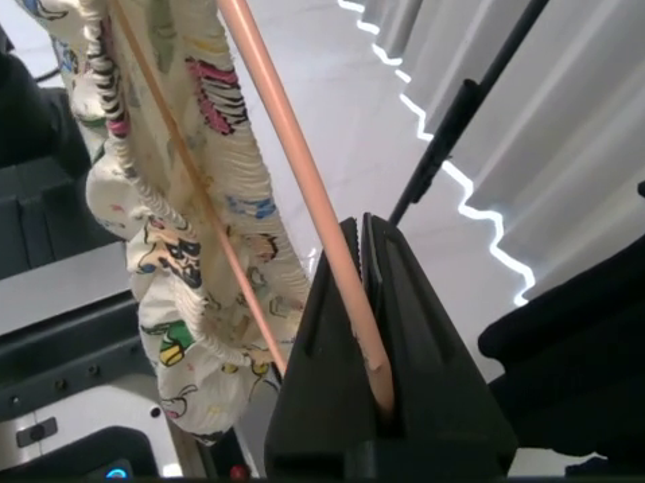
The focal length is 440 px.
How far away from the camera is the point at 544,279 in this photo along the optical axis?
1.368 m

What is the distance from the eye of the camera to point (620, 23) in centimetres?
102.8

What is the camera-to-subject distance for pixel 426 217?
59.87 inches

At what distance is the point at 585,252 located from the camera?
1.231 m

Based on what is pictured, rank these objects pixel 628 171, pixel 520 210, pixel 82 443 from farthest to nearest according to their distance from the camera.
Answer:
pixel 520 210 → pixel 628 171 → pixel 82 443

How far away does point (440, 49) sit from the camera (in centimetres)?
156.9

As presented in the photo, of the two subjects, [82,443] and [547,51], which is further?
[547,51]

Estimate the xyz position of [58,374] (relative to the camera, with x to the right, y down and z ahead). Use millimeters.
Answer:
(-217, 110, 357)

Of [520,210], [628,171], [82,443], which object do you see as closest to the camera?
[82,443]

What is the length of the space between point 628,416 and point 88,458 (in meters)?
0.517

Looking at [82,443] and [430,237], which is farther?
[430,237]

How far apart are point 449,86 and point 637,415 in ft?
4.452

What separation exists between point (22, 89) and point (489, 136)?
1.405 meters

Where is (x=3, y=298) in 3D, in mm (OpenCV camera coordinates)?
(-262, 47, 357)

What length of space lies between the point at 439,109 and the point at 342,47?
577mm

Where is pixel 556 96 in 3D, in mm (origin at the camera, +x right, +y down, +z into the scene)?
(656, -407, 1209)

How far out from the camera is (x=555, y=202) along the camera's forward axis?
1.288 m

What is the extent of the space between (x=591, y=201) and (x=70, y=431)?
1.309 m

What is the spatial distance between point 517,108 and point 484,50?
8.99 inches

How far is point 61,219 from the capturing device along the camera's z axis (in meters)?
0.397

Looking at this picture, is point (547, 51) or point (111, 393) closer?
point (111, 393)

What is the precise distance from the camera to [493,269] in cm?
143.0

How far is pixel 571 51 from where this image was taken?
1.150 metres
